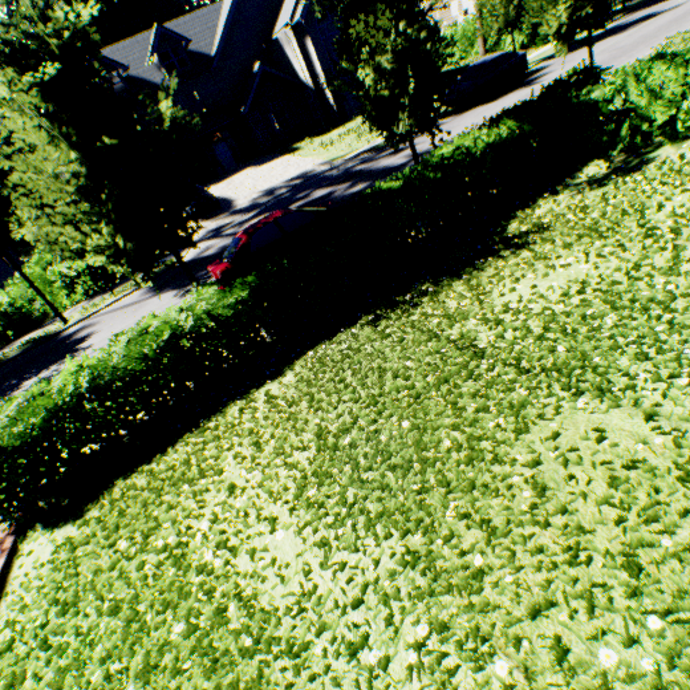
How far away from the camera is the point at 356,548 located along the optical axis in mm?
3785

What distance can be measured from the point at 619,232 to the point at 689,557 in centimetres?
545

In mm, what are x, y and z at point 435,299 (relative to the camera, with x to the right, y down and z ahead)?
(1600, -783, 7400)

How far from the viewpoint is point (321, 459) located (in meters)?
5.15

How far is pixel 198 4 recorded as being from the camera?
203ft

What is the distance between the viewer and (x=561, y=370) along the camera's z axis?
175 inches

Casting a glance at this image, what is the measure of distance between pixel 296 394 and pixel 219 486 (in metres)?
1.79

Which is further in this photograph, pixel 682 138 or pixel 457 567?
pixel 682 138

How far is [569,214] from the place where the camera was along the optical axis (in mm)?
7889

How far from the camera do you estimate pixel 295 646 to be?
3337mm

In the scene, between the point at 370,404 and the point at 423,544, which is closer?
the point at 423,544

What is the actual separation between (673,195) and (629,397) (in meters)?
4.96

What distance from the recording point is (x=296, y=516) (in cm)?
452

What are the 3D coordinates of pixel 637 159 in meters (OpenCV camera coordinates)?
(6.12, -3.85, 8.81)

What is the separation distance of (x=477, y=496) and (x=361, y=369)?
128 inches

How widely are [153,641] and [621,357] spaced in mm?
5367

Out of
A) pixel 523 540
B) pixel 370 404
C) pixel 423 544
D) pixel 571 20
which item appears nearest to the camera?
pixel 523 540

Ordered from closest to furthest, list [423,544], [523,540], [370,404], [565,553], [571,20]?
[565,553] → [523,540] → [423,544] → [370,404] → [571,20]

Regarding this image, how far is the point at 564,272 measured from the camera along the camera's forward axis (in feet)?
20.4

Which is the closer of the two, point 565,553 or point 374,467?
point 565,553

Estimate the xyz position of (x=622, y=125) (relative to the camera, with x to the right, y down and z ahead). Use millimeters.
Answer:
(6553, -5142, 9943)

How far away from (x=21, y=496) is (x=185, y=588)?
504cm

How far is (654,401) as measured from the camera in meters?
3.58
